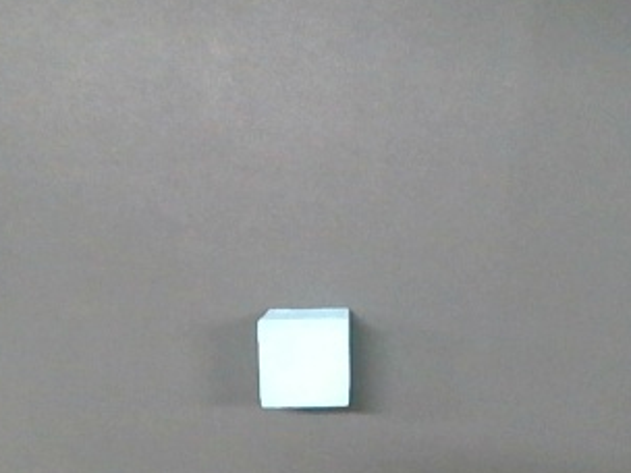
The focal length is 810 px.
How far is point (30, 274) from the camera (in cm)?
60.5
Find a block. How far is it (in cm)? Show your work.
Position in the image: (304, 341)
Edge pixels: (304, 310), (304, 407)
Size in the image = 407 − 310 = 97 px
Actual size ≈ 6.6 cm
Depth = focal length × actual size / size in the image = 810 × 6.6 / 97 = 55.1 cm
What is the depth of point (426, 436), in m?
0.59
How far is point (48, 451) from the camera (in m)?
0.62
